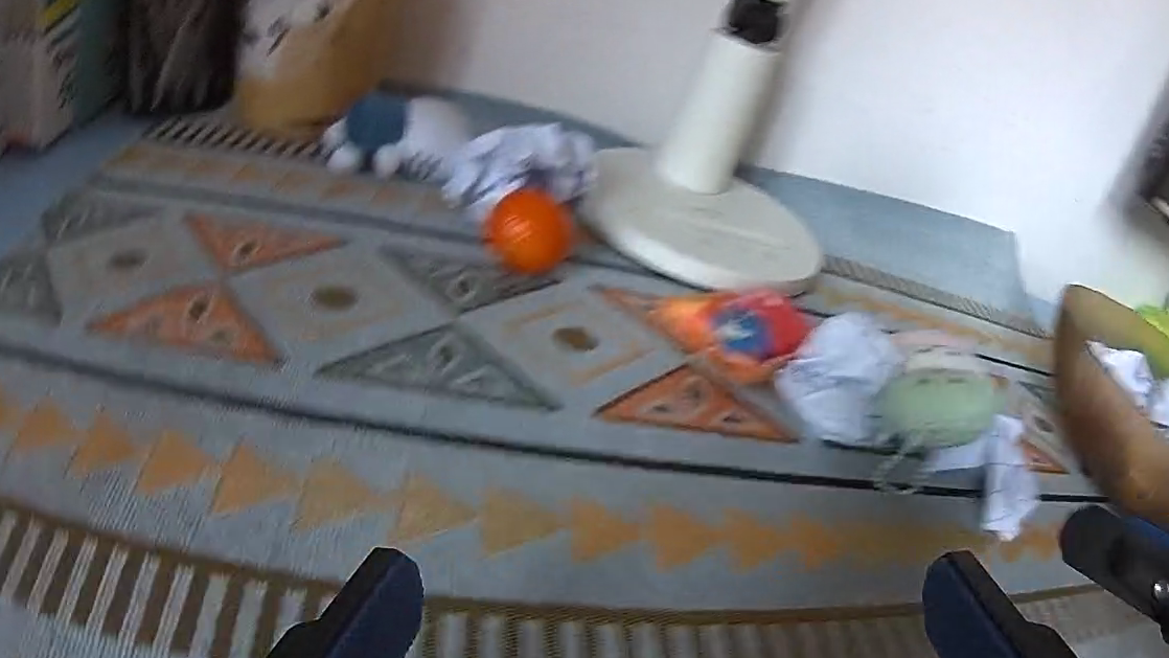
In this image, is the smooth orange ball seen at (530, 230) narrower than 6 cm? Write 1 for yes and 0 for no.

1

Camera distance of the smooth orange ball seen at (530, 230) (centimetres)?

It's about 26.4 cm away.

